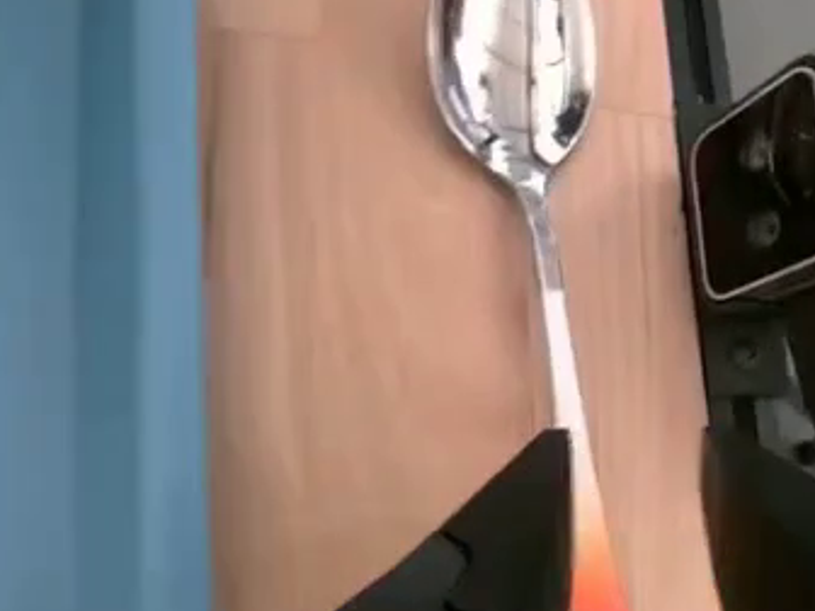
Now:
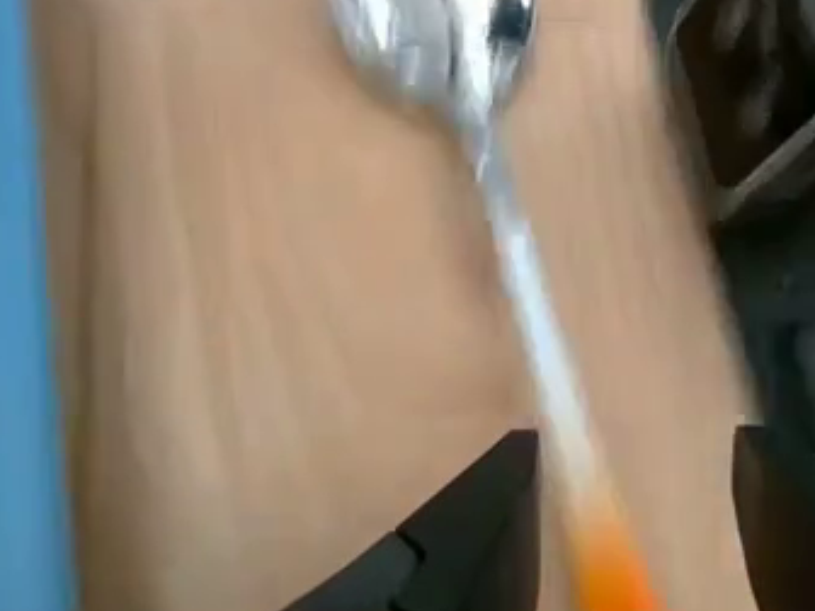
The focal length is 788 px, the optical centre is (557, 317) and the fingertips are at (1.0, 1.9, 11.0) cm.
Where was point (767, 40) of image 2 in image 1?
[780, 181]
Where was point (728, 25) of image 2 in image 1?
[748, 155]
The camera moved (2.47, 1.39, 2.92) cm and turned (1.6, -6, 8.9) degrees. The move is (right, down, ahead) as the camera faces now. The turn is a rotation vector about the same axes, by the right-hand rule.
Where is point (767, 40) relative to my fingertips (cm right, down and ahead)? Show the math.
In image 1: (780, 181)
Lens distortion: small
Without the rotation = (780, 181) rotated by (-1.6, 6, -8.9) degrees = (847, 159)
Parallax in y = 159 - 40 = 119 px
Pixels from centre = 159 - 317 = -158 px
Depth = (focal length * move down - pixels from centre * move ahead) / parallax = (788 * 1.39 - (-158) * 2.92) / 119 = (1095.32 - (-461.36)) / 119 = 1556.68 / 119 = 13.1 cm
Right of the camera = (x - centre x) * depth / focal length = (767 - 557) * 13.1 / 788 = 3.5 cm
Down from the camera = (y - centre y) * depth / focal length = (40 - 317) * 13.1 / 788 = -4.6 cm
Offset = (right, down, depth) - fingertips = (3.5, -4.6, 13.1) - (1.0, 1.9, 11.0) = (2.5, -6.5, 2.1) cm
Between the fingers? no
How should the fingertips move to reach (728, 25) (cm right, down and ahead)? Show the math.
In image 1: (748, 155)
Lens distortion: small
Without the rotation = (748, 155) rotated by (-1.6, 6, -8.9) degrees = (809, 139)
Parallax in y = 139 - 25 = 114 px
Pixels from centre = 139 - 317 = -178 px
Depth = (focal length * move down - pixels from centre * move ahead) / parallax = (788 * 1.39 - (-178) * 2.92) / 114 = (1095.32 - (-519.76)) / 114 = 1615.08 / 114 = 14.2 cm
Right of the camera = (x - centre x) * depth / focal length = (728 - 557) * 14.2 / 788 = 3.1 cm
Down from the camera = (y - centre y) * depth / focal length = (25 - 317) * 14.2 / 788 = -5.3 cm
Offset = (right, down, depth) - fingertips = (3.1, -5.3, 14.2) - (1.0, 1.9, 11.0) = (2.1, -7.2, 3.2) cm
Between the fingers? no
